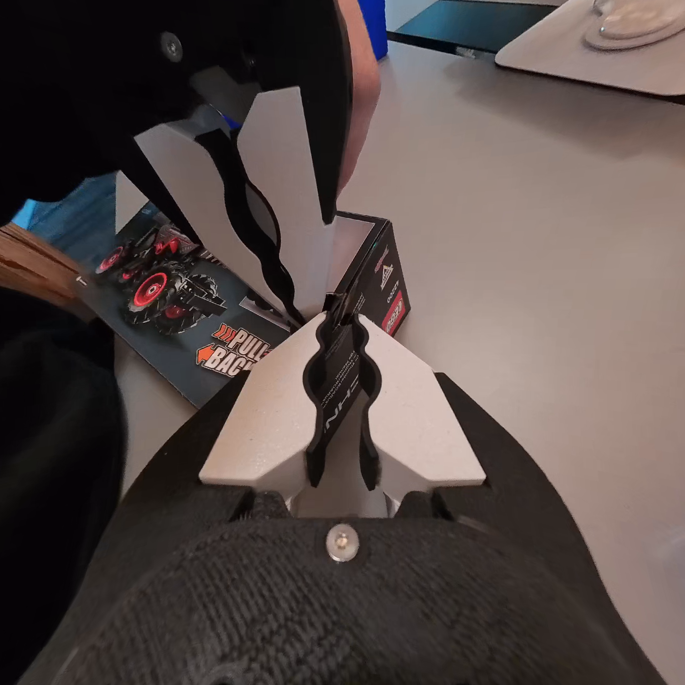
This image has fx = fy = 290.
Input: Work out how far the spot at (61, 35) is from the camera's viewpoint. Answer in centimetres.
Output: Approximately 8.1 centimetres.
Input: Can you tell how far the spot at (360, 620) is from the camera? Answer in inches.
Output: Approximately 1.6 inches.
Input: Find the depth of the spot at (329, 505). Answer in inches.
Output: Approximately 7.4 inches.
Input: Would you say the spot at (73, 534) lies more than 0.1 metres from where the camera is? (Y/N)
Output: Y.
